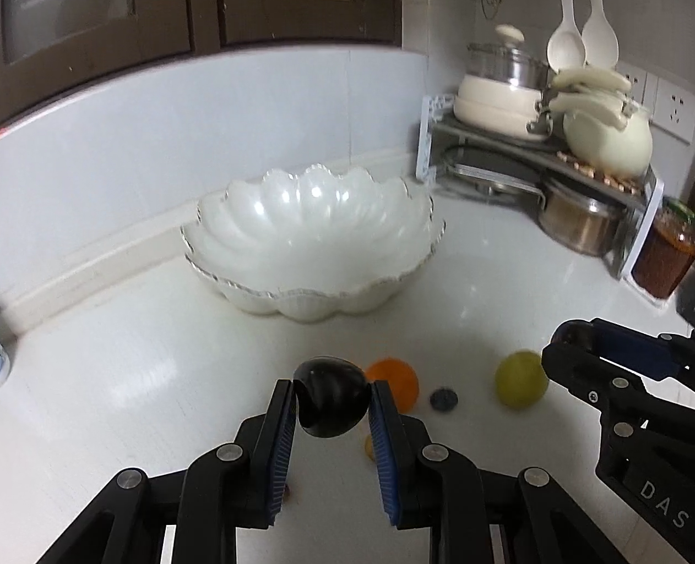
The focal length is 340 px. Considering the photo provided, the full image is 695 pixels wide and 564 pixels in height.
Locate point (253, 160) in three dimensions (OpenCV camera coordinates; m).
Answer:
(-0.131, -0.173, 0.445)

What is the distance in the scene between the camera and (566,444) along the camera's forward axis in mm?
217

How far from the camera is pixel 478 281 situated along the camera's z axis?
0.386 m

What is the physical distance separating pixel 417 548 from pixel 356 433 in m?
0.100

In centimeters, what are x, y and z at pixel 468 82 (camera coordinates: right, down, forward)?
(19.9, -32.6, 45.7)

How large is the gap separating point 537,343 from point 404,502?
30.8cm

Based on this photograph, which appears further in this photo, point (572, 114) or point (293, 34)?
point (293, 34)

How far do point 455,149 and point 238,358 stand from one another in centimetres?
56.0

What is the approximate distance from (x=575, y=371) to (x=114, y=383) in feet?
1.162

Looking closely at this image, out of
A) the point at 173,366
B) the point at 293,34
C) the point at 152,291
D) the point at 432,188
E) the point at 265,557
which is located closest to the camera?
the point at 265,557

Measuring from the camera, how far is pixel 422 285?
1.238 feet

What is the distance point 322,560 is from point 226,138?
0.463 metres

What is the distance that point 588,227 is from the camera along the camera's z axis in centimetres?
41.7

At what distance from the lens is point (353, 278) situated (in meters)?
0.374

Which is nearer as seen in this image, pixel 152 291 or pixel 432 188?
pixel 152 291

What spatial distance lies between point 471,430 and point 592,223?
38.5 centimetres

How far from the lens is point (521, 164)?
0.532 m

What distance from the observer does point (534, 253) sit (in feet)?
1.445

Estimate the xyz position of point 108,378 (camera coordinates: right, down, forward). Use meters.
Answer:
(-0.233, 0.092, 0.262)

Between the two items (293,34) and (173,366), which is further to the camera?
(293,34)

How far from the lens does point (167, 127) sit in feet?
1.122

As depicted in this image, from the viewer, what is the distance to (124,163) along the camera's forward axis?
1.077 ft

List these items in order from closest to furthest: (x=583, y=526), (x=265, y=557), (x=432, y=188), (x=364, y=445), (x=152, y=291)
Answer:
(x=583, y=526), (x=265, y=557), (x=364, y=445), (x=152, y=291), (x=432, y=188)
